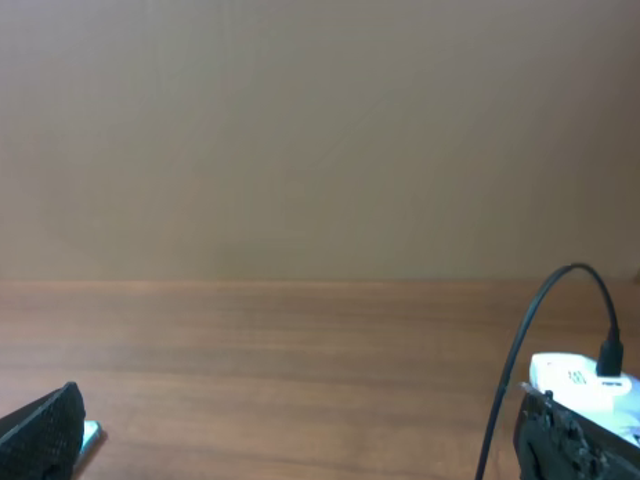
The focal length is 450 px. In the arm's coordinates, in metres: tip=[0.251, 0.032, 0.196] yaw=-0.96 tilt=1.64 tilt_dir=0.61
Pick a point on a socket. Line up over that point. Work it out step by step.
Socket: at (589, 388)
Going straight down, the gripper lands: below the image
Gap right in the image ≈ 0.191 m
Gap up in the image ≈ 0.186 m
Image right, in the arm's axes = (cos(yaw), sin(yaw)) = (cos(-0.96), sin(-0.96)) = (0.574, -0.819)
Image up, in the arm's axes = (-sin(yaw), cos(yaw)) = (0.819, 0.574)
Move = gap right · image right + gap up · image up = 0.191 · (0.574, -0.819) + 0.186 · (0.819, 0.574) = (0.262, -0.050) m
Target = tip + move = (0.251, 0.032) + (0.262, -0.050) = (0.513, -0.018) m
Distance to move = √(0.262² + (-0.050)²) = 0.267 m
Already lined up (within 0.02 m)? 0.267 ≥ 0.02, so no
